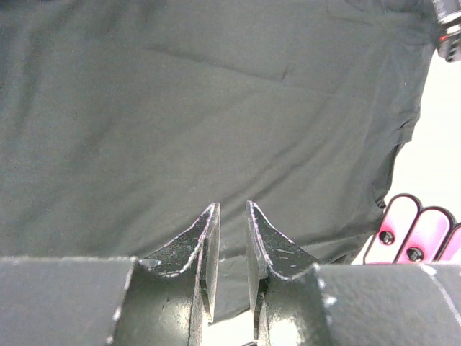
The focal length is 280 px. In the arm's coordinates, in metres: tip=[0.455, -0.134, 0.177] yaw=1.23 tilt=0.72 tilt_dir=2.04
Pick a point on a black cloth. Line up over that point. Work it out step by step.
Black cloth: pixel (148, 111)
Where the gripper would land: (148, 141)
Error right in the image: about 0.003 m
Error up in the image: about 0.030 m
Image right, in the arm's axes = (cos(yaw), sin(yaw)) = (cos(1.23), sin(1.23)) = (0.334, 0.942)
Image up, in the arm's axes = (-sin(yaw), cos(yaw)) = (-0.942, 0.334)
Move = error right * image right + error up * image up = 0.003 * (0.334, 0.942) + 0.030 * (-0.942, 0.334) = (-0.027, 0.013) m
Target = tip + move = (0.455, -0.134) + (-0.027, 0.013) = (0.428, -0.121) m
Length of the move = sqrt((-0.027)^2 + 0.013^2) = 0.030 m
Lined up to begin with (within 0.02 m)? 0.030 >= 0.02, so no
